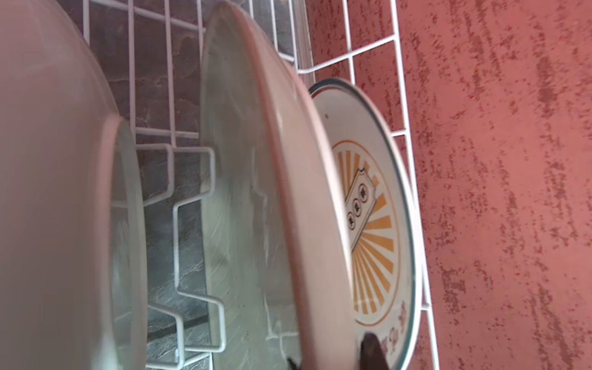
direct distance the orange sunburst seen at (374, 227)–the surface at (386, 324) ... 6cm
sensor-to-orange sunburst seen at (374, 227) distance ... 23cm
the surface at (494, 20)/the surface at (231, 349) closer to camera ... the surface at (231, 349)
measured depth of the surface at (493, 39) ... 30cm
